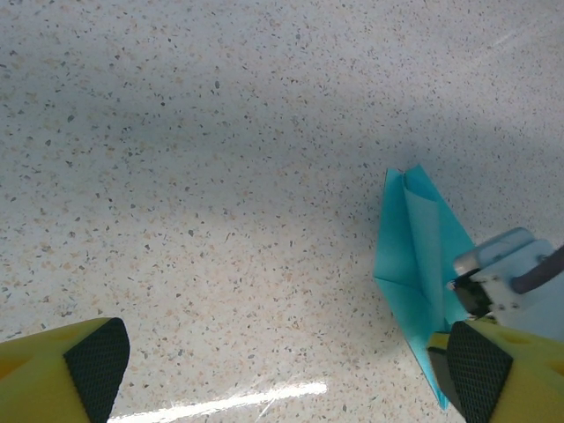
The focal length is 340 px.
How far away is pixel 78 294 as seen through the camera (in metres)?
0.192

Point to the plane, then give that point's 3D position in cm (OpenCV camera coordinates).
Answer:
(414, 256), at (11.8, 4.0, 30.4)

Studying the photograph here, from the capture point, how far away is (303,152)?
266mm

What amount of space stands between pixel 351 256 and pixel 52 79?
0.233m

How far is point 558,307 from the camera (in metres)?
0.179

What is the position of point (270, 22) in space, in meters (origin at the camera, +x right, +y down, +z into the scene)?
(-0.009, -0.147, 0.266)

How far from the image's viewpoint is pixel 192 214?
224 millimetres

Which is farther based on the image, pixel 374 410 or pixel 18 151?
pixel 374 410

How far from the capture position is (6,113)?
0.186 metres

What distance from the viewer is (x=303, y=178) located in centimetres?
26.4

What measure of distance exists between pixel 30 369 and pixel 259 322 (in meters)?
0.180

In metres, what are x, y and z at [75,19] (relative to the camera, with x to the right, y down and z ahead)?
(-0.125, -0.116, 0.206)

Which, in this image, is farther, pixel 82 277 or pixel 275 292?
pixel 275 292

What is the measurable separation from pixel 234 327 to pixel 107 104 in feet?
0.535

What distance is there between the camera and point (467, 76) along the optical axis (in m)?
0.367

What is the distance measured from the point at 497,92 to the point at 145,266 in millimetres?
412

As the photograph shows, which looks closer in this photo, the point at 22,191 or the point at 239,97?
the point at 22,191

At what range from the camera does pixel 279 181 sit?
0.254 meters
